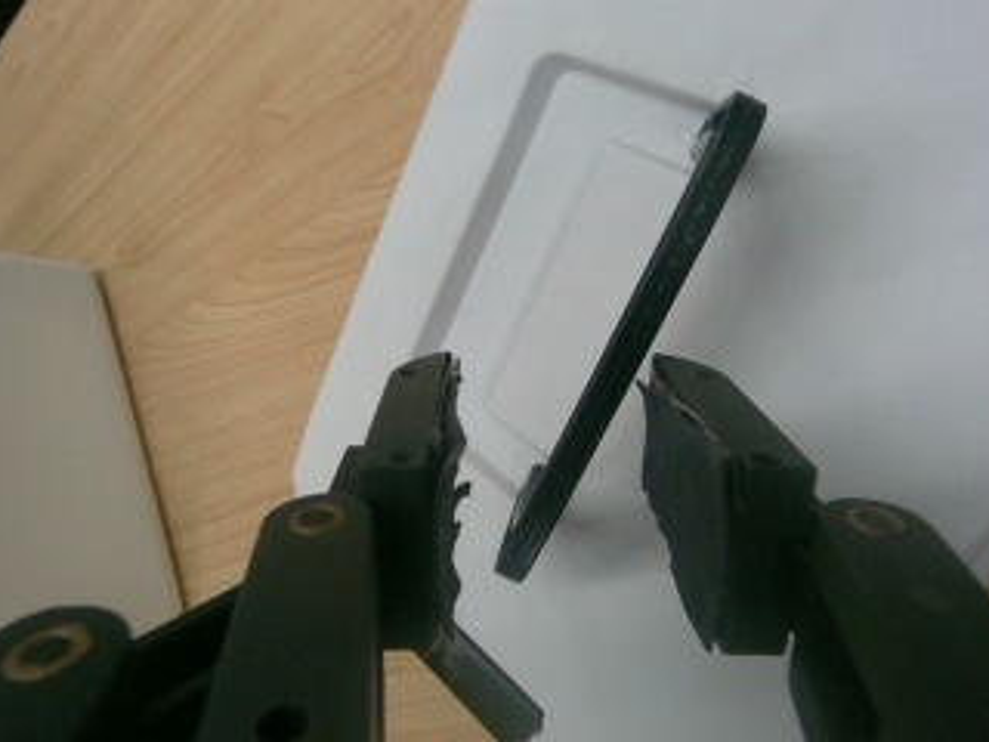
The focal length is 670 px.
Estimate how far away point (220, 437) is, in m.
0.316
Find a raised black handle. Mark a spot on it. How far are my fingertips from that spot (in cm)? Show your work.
Where the fingertips would meet: at (546, 422), depth ≈ 11.2 cm
Raised black handle: at (644, 319), depth ≈ 11.1 cm
Ahead = object depth − fingertip depth = 11.1 − 11.2 = -0.1 cm
Right of the fingertips ≈ 1.6 cm
Down from the fingertips ≈ -1.7 cm
Straight-line distance = √(ahead² + right² + down²) = √((-0.1)² + 1.6² + (-1.7)²) = 2.3 cm
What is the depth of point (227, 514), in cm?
31.4
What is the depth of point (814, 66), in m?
0.146
